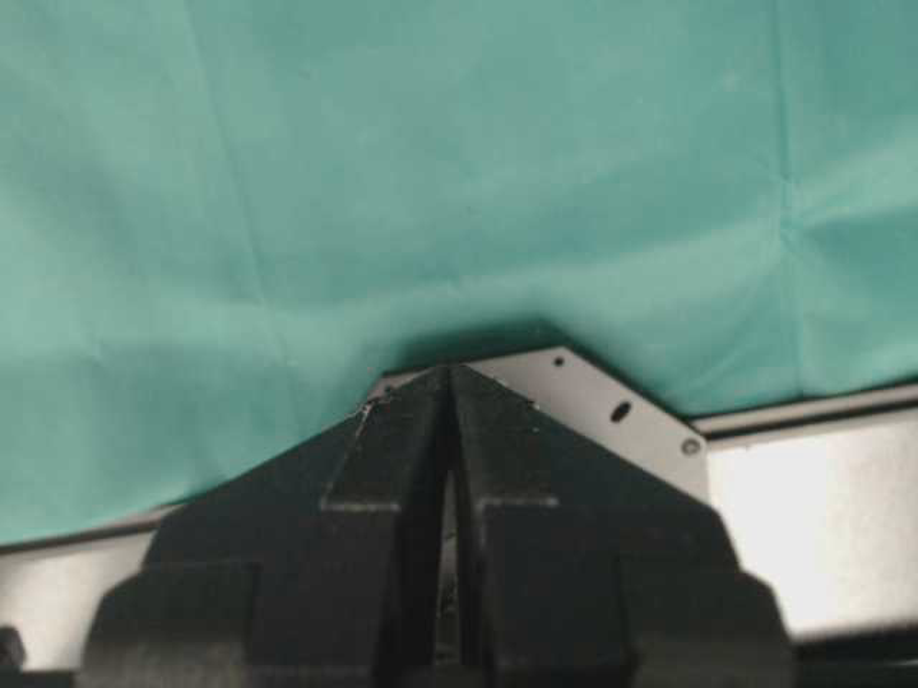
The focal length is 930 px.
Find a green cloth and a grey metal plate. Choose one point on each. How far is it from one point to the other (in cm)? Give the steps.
Green cloth: at (432, 172), depth ≈ 41.1 cm
Grey metal plate: at (603, 403), depth ≈ 42.4 cm
Offset across the image ≈ 12.8 cm
Depth offset = 42.4 − 41.1 = 1.3 cm
Straight-line distance = √(offset across the image² + depth offset²) = √(12.8² + 1.3²) = 12.9 cm
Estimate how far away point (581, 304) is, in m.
0.434
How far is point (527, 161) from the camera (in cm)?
40.9
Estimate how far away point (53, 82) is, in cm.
39.7
